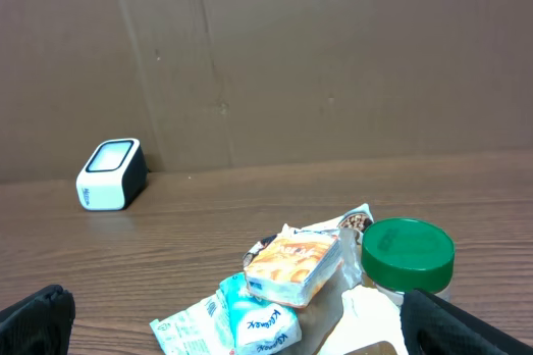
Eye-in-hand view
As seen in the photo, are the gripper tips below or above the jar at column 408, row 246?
below
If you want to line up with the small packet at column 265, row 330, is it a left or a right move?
right
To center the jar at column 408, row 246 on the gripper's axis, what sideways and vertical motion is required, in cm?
right by 12.3 centimeters and down by 7.6 centimeters
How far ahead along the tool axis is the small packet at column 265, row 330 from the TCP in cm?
9.6 centimeters
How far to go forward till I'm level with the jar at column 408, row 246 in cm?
13.5 centimeters
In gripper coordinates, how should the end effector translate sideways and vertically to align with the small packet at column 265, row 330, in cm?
right by 1.5 centimeters and down by 12.0 centimeters
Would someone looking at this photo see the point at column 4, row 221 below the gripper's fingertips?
no
